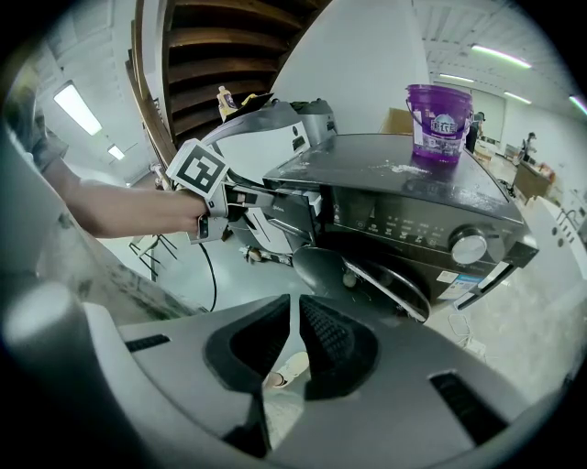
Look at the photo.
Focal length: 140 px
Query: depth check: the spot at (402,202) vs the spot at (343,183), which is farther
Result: Farther: the spot at (343,183)
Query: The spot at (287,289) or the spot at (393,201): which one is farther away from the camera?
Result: The spot at (287,289) is further.
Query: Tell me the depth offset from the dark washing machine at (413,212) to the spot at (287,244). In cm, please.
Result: About 72.7 cm further away.
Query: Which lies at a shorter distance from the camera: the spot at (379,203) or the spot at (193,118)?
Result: It looks like the spot at (379,203) is nearer.
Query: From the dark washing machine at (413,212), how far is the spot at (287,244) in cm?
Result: Around 77.9 cm.
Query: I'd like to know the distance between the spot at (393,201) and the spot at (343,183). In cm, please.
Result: Roughly 9.6 cm in a straight line.
